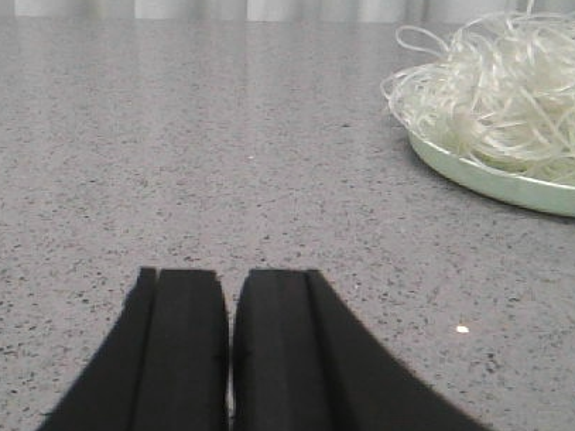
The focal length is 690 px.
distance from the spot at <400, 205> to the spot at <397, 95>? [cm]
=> Approximately 13.7 centimetres
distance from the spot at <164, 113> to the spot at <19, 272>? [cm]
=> Approximately 21.0 centimetres
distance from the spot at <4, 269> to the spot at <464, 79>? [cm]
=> Approximately 25.9 centimetres
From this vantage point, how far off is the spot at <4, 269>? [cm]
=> Approximately 29.3 centimetres
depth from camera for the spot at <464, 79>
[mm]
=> Approximately 389 millimetres
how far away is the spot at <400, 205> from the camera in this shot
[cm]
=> Approximately 36.7 centimetres
